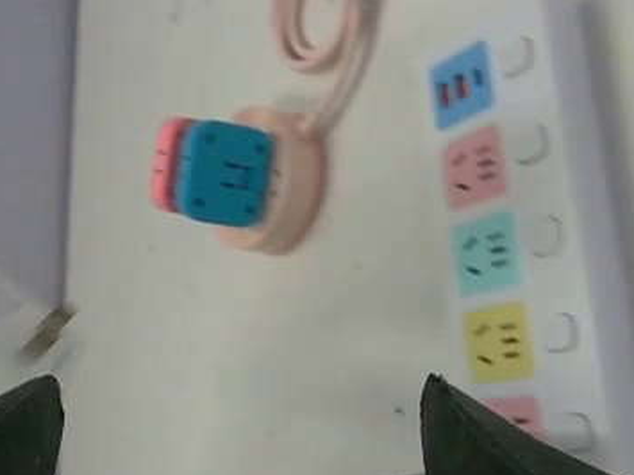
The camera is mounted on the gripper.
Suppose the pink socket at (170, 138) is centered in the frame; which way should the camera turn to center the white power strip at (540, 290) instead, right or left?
Right.
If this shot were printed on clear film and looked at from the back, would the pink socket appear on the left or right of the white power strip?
Right.
